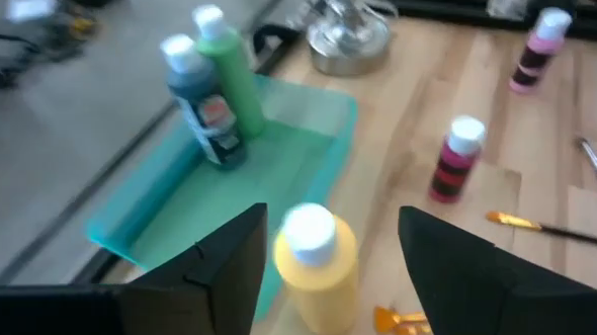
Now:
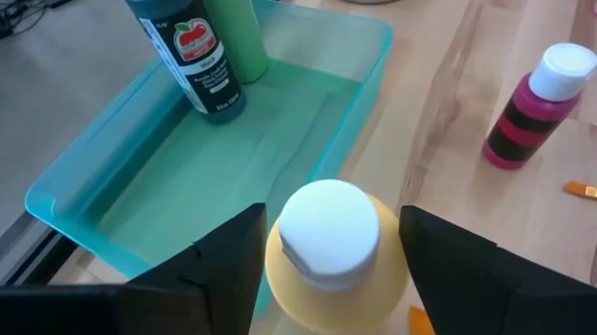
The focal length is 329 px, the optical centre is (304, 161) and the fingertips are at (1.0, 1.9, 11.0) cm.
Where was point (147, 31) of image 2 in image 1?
[180, 106]
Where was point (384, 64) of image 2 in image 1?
[352, 126]
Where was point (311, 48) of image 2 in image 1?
[298, 112]
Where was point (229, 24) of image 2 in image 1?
[238, 97]
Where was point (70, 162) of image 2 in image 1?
[116, 200]
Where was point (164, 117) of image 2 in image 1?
[182, 166]
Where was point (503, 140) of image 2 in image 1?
[439, 182]
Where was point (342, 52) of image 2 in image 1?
[321, 116]
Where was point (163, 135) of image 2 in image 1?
[180, 179]
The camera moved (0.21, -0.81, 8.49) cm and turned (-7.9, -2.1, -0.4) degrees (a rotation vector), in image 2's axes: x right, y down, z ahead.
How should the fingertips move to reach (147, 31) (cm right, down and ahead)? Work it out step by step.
Match in image 1: (180, 106)
Lens distortion: small
Corrected for the turn = (180, 106) rotated by (7.9, 2.1, 0.4) degrees = (190, 58)
Parallax in x = 190 - 147 = 43 px
Pixels from centre = 190 - 304 = -114 px
Depth = (focal length · move right - pixels from centre · move ahead) / parallax = (329 · 0.21 - (-114) · 8.49) / 43 = (69.09 - (-967.86)) / 43 = 1036.95 / 43 = 24.1 cm
Right of the camera ≈ -11.7 cm
Down from the camera ≈ -9.6 cm
From the fingertips = (right, down, depth) - fingertips = (-11.7, -9.6, 24.1) - (1.0, 1.9, 11.0) = (-12.7, -11.5, 13.1) cm
If I closed now, would that point be between the fingertips? no
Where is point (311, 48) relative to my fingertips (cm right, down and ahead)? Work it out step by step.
Match in image 1: (298, 112)
Lens distortion: small, but there's too little parallax to triangulate reliably
Depth by eye ≈ 32.3 cm
Right of the camera = (x - centre x) · depth / focal length = (311 - 304) · 32.3 / 329 = 0.7 cm
Down from the camera = (y - centre y) · depth / focal length = (48 - 161) · 32.3 / 329 = -11.1 cm
From the fingertips = (right, down, depth) - fingertips = (0.7, -11.1, 32.3) - (1.0, 1.9, 11.0) = (-0.3, -13.0, 21.3) cm
If I closed now, would that point be between the fingertips? no
